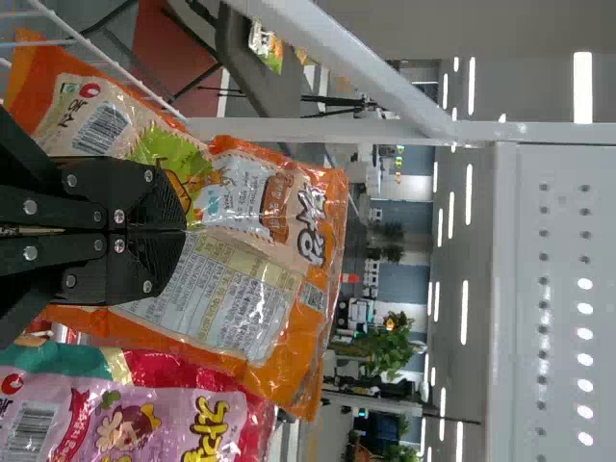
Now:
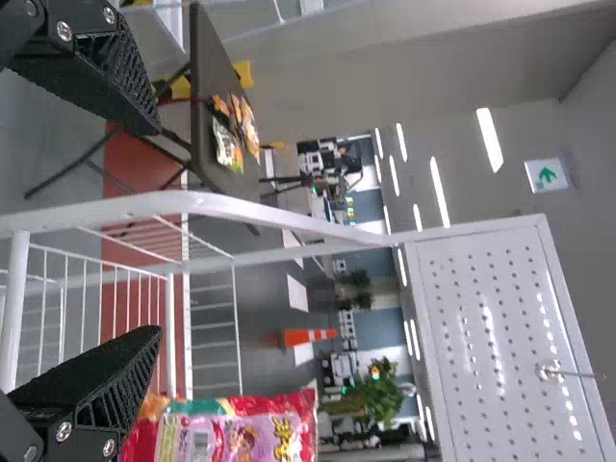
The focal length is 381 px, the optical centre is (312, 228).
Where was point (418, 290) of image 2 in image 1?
[504, 231]
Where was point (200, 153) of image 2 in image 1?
[227, 29]
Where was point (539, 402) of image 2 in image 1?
out of view
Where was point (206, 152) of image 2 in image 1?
[236, 31]
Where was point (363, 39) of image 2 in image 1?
out of view
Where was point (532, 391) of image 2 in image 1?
out of view
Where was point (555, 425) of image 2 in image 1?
out of view
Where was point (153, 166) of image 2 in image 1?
[190, 61]
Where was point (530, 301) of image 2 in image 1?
out of view
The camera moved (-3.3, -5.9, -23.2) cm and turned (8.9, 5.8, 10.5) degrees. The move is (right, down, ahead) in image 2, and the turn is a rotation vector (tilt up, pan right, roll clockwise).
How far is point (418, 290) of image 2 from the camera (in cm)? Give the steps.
In image 1: (504, 231)
Lens distortion: small
Corrected for the turn = (504, 231) rotated by (-8.9, -5.8, -10.5) degrees = (462, 258)
Disparity in x = 462 - 418 = 44 px
Pixels from centre = 462 - 312 = 150 px
Depth = (focal length · move right - pixels from centre · move ahead) / disparity = (381 · (-3.3) - 150 · (-23.2)) / 44 = (-1257.3 - (-3480)) / 44 = 2222.7 / 44 = 50.5 cm
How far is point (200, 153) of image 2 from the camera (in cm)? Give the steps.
In image 1: (227, 29)
Lens distortion: small
Corrected for the turn = (227, 29) rotated by (-8.9, -5.8, -10.5) degrees = (163, 115)
Disparity in y = 115 - 153 = -38 px
Pixels from centre = 115 - 228 = -113 px
Depth = (focal length · move down - pixels from centre · move ahead) / disparity = (381 · (-5.9) - (-113) · (-23.2)) / (-38) = (-2247.9 - 2621.6) / (-38) = -4869.5 / (-38) = 128.1 cm
